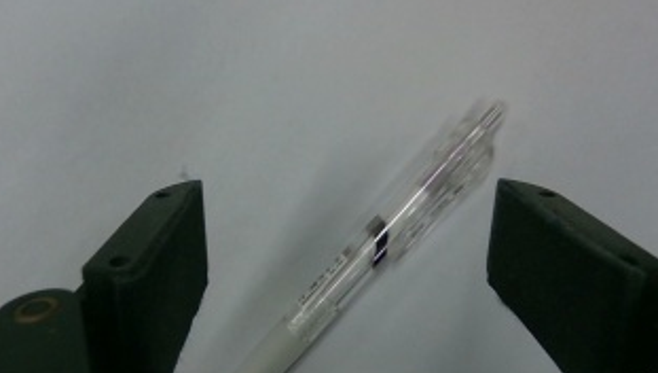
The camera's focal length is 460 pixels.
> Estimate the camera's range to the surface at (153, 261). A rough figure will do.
0.07 metres
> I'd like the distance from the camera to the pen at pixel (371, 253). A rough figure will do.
0.15 metres
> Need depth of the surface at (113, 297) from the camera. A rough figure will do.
0.06 metres
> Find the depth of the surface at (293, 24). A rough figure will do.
0.16 metres
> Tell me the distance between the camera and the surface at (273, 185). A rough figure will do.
0.15 metres
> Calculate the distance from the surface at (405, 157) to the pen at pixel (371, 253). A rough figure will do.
0.03 metres
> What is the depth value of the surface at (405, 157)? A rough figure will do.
0.15 metres
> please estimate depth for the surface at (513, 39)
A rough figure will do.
0.16 metres
